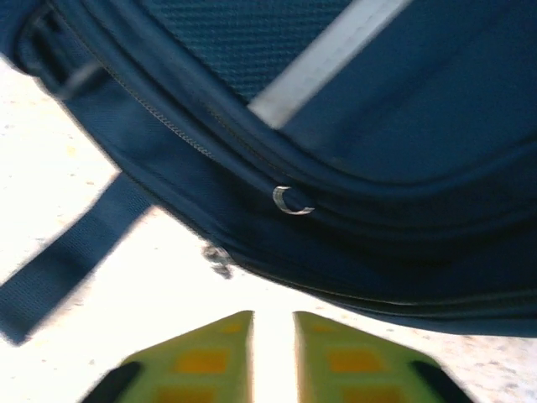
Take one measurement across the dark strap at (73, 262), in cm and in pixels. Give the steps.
Physical size ≈ 2.4 cm
Edges: (53, 243), (86, 275)
Size in pixels = √((86 − 53)² + (275 − 243)²) = 46 px
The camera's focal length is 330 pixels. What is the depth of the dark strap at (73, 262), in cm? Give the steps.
Depth = focal length × physical size ÷ size in pixels = 330 × 2.4 ÷ 46 = 17.2 cm
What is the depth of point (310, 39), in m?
0.089
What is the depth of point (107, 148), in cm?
13.9
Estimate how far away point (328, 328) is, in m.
0.079
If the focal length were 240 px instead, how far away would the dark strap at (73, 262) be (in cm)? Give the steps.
Depth = focal length × physical size ÷ size in pixels = 240 × 2.4 ÷ 46 = 12.5 cm
